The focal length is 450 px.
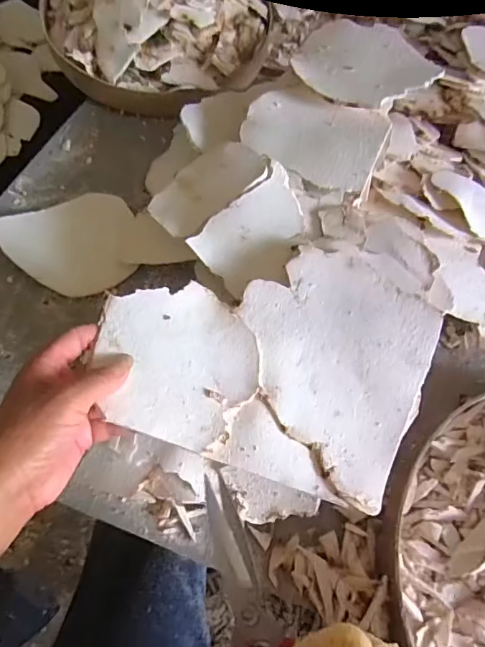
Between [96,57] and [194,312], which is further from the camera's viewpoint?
[96,57]

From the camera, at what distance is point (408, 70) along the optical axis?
47.7 cm

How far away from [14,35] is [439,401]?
1122mm

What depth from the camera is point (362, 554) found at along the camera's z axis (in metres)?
0.339

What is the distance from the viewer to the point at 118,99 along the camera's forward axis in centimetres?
56.9

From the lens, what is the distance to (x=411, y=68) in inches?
18.86

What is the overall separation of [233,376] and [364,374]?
9.9 cm

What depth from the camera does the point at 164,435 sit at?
31.0cm

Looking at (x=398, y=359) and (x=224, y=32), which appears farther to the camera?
(x=224, y=32)

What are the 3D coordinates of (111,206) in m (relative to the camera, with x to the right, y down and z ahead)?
(-0.144, -0.128, 0.499)

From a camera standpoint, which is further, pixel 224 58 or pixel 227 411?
pixel 224 58

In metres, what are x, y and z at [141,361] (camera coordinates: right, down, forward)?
(-0.073, 0.028, 0.327)

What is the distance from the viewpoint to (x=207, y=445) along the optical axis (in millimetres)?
312

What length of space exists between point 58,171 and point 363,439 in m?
0.451

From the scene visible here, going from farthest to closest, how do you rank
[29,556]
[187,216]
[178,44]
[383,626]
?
[29,556], [178,44], [187,216], [383,626]

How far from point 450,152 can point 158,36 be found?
0.377m

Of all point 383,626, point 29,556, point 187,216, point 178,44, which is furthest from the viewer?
point 29,556

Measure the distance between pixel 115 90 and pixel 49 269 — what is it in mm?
263

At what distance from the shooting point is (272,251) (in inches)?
15.42

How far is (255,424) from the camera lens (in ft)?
1.059

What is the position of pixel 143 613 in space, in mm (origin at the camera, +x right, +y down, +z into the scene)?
(-91, 267, 419)

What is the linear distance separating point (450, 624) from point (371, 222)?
31.5cm

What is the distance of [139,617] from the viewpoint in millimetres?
416
